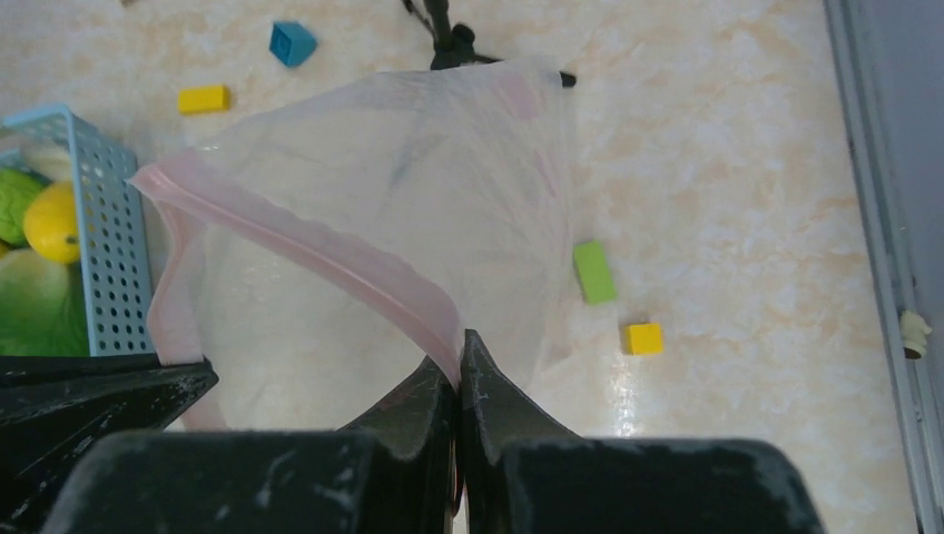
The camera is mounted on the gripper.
the lemon near (x=50, y=221) width estimate = 4.2 centimeters
true distance the lemon near (x=50, y=221) to the perforated basket near (x=116, y=277) = 6.6 centimeters
